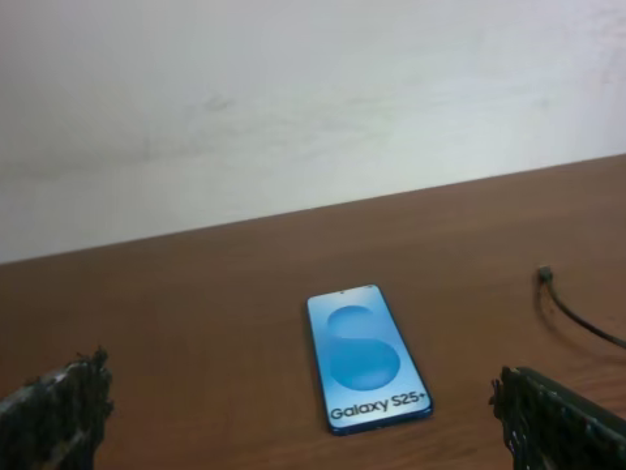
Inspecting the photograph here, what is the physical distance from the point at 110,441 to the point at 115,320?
0.553 ft

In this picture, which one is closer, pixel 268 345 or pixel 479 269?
pixel 268 345

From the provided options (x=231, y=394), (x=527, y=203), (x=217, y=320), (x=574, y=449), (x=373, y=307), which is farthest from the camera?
(x=527, y=203)

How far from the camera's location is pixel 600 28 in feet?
1.885

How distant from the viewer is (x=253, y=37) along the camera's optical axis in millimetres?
541

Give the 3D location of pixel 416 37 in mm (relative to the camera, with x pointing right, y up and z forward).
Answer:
(137, 261, 559)

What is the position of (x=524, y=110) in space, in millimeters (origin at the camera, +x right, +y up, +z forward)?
(308, 181, 613)

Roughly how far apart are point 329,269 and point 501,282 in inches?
7.15

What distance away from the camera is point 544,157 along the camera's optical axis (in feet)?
2.121

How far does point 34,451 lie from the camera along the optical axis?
0.242 feet

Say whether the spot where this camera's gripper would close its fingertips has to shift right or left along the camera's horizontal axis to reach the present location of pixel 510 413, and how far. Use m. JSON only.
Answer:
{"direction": "right", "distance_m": 0.046}

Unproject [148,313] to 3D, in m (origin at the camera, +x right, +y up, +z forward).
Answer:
(-0.182, -0.087, 0.464)

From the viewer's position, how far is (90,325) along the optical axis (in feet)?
1.510

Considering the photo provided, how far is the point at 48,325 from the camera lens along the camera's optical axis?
473mm

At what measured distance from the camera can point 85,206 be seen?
2.017 ft

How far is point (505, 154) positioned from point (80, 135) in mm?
612

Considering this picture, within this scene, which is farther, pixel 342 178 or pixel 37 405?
pixel 342 178

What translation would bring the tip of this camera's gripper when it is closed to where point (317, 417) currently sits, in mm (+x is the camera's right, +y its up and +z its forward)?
(5, -100, 215)

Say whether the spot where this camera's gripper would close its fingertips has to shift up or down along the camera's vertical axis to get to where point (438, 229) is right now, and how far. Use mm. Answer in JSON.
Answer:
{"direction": "up", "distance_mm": 41}

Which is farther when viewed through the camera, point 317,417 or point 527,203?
point 527,203

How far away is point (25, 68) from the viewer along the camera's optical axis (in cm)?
53.2

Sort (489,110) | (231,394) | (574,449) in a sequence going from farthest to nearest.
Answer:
(489,110) → (231,394) → (574,449)

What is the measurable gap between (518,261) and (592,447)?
0.413 metres

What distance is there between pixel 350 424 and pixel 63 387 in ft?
0.815

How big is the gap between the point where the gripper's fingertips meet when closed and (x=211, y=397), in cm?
27.8

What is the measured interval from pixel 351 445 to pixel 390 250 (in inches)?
10.28

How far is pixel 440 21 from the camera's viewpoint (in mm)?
553
